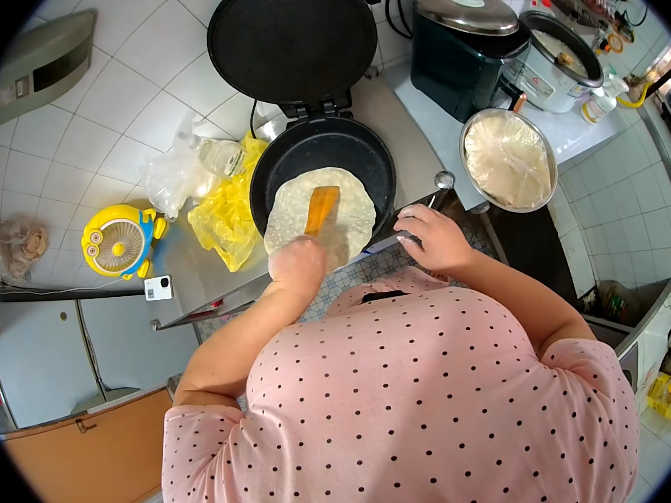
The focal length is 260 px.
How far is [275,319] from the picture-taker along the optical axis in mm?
316

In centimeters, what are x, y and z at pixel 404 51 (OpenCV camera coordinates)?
(17.8, -54.0, 52.3)

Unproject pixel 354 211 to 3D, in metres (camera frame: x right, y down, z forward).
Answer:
(0.037, -0.077, 0.498)

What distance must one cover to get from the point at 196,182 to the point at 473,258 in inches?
23.54

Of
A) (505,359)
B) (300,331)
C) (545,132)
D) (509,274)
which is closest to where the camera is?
(505,359)

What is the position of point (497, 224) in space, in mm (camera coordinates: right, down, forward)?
(790, -134, 1084)

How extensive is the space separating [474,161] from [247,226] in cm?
52.1

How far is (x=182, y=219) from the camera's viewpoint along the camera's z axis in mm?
739

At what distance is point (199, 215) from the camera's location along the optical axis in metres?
0.566

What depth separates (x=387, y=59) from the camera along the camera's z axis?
0.563m

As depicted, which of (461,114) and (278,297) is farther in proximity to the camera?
(461,114)

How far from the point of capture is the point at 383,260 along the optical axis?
52.46 inches

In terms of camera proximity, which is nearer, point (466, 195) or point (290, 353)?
point (290, 353)

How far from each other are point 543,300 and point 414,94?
0.574 meters

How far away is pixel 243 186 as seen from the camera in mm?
560

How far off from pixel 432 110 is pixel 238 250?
1.964ft

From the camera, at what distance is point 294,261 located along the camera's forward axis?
13.38 inches

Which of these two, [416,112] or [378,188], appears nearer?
[378,188]

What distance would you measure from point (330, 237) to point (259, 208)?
0.176 metres

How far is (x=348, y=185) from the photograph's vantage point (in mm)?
499

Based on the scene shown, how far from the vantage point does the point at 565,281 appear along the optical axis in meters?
0.954

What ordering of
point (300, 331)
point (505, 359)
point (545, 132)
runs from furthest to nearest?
point (545, 132)
point (300, 331)
point (505, 359)

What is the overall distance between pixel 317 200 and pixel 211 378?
358mm
